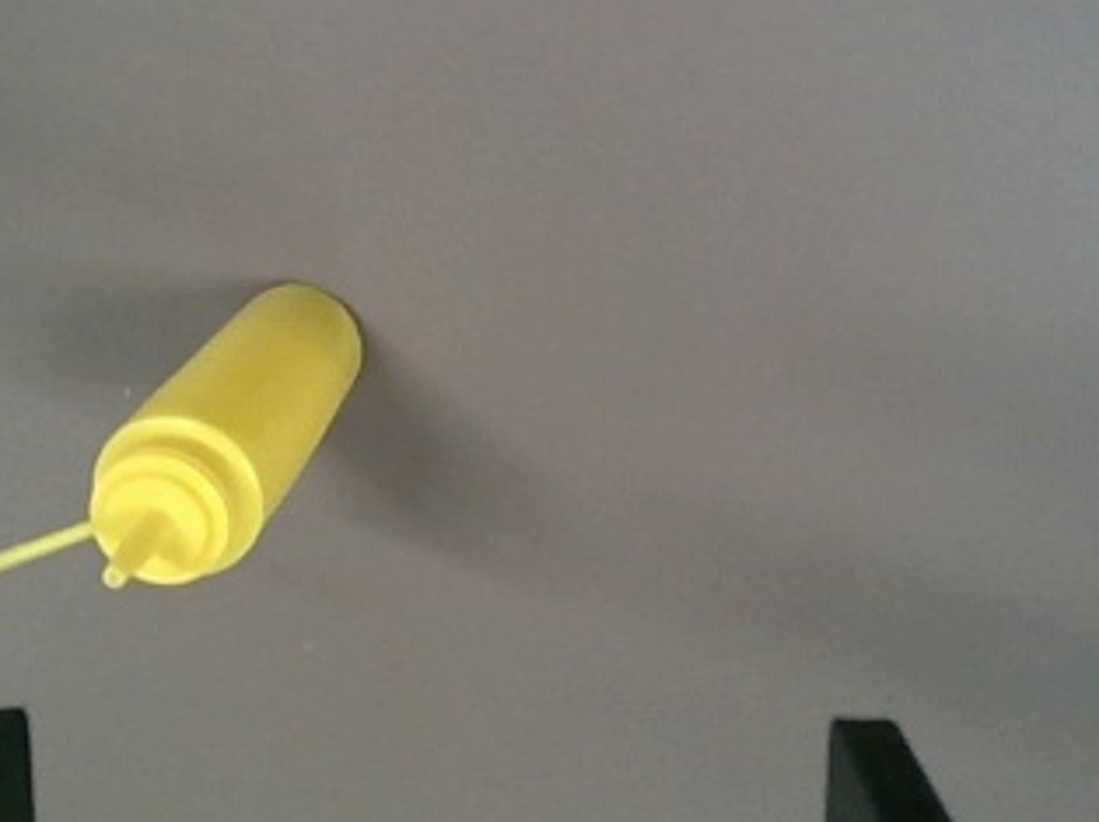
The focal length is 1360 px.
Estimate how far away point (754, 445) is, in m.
0.490
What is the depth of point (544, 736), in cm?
52.8
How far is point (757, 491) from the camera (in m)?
0.494
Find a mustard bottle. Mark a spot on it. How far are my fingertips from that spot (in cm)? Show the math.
Where the fingertips would meet: at (440, 746), depth ≈ 16.4 cm
Mustard bottle: at (225, 431), depth ≈ 36.3 cm
Ahead = object depth − fingertip depth = 36.3 − 16.4 = 19.9 cm
Right of the fingertips ≈ -7.1 cm
Down from the fingertips ≈ -1.2 cm
Total distance = √(ahead² + right² + down²) = √(19.9² + (-7.1)² + (-1.2)²) = 21.2 cm
